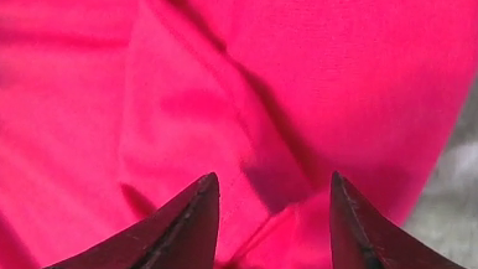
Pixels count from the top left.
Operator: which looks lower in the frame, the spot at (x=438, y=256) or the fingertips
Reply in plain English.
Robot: In the frame, the spot at (x=438, y=256) appears lower than the fingertips.
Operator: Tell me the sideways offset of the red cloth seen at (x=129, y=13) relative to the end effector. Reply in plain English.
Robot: Estimate: 5.5 centimeters left.
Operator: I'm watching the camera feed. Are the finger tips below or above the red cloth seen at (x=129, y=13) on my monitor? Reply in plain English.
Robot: In the image, the finger tips are below the red cloth seen at (x=129, y=13).
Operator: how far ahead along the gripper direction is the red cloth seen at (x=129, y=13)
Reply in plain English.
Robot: The red cloth seen at (x=129, y=13) is 6.6 centimeters ahead.
